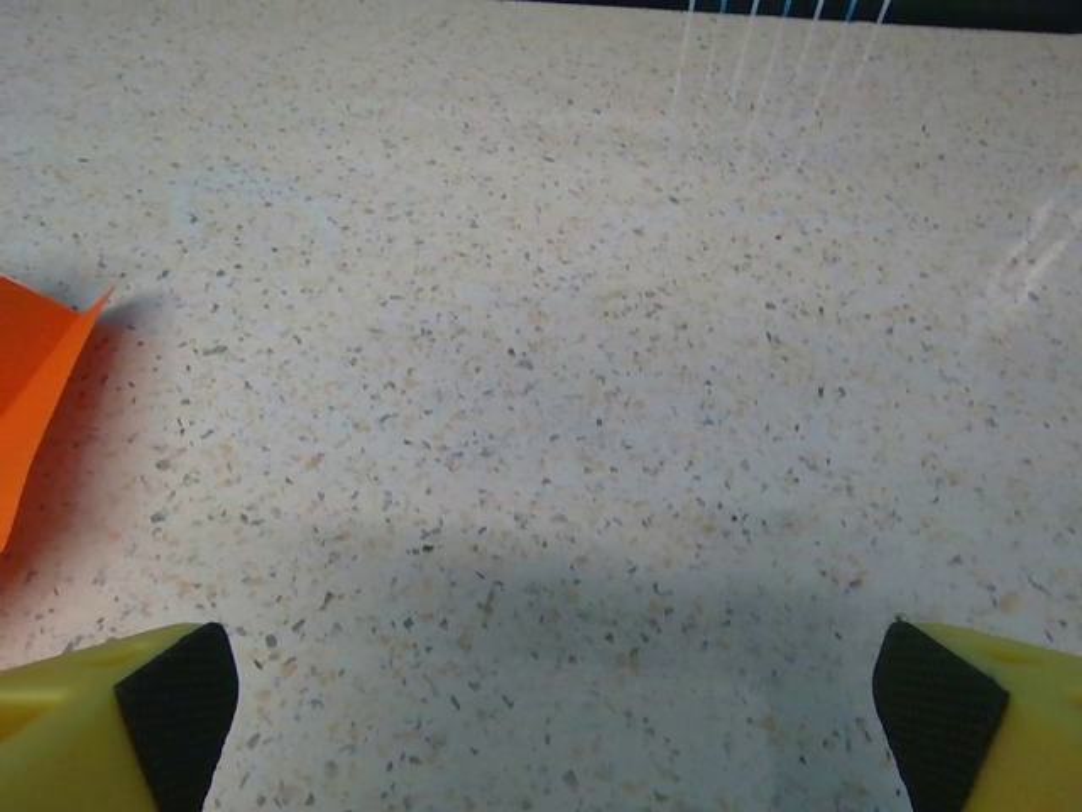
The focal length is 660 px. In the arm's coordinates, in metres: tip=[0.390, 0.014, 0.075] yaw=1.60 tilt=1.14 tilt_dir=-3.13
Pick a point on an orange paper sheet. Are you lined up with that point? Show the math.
Orange paper sheet: at (43, 334)
Where the gripper would land if lowered straight down: (542, 760)
Error right in the picture ≈ -0.158 m
Error up in the picture ≈ 0.117 m
Picture right, in the arm's axes = (cos(yaw), sin(yaw)) = (cos(1.60), sin(1.60)) = (-0.029, 1.000)
Picture up, in the arm's axes = (-sin(yaw), cos(yaw)) = (-1.000, -0.029)
Move = error right × picture right + error up × picture up = -0.158 × (-0.029, 1.000) + 0.117 × (-1.000, -0.029) = (-0.112, -0.161) m
Target = tip + move = (0.390, 0.014) + (-0.112, -0.161) = (0.278, -0.147) m
Length of the move = √((-0.112)² + (-0.161)²) = 0.196 m
Lined up (within 0.02 m)? 0.196 ≥ 0.02, so no
